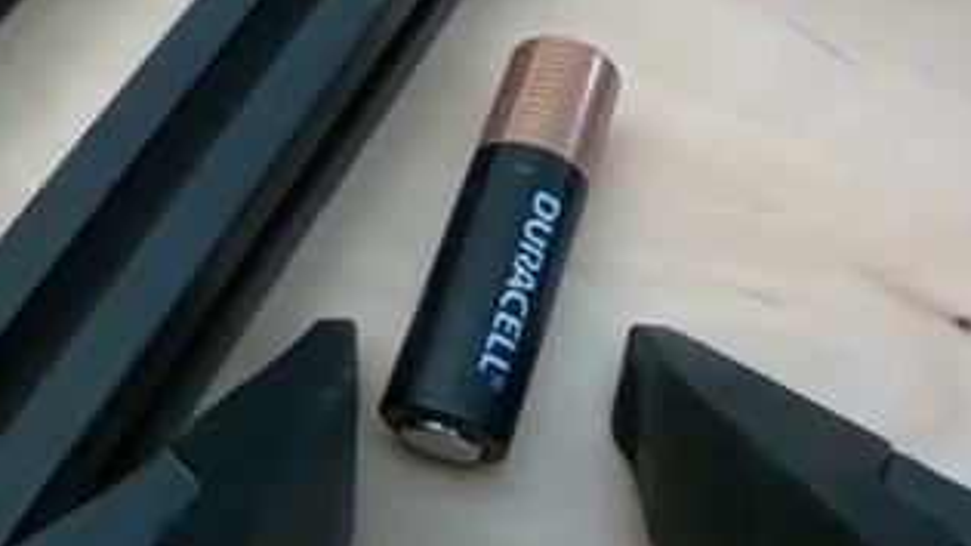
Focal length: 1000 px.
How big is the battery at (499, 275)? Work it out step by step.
True size ≈ 4.8 cm
Opposite edges: (434, 454), (586, 43)
Size in pixels = sqrt((586 - 434)^2 + (454 - 43)^2) = 438 px
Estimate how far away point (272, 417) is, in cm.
8.1
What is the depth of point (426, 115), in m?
0.12
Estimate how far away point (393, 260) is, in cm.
11.1
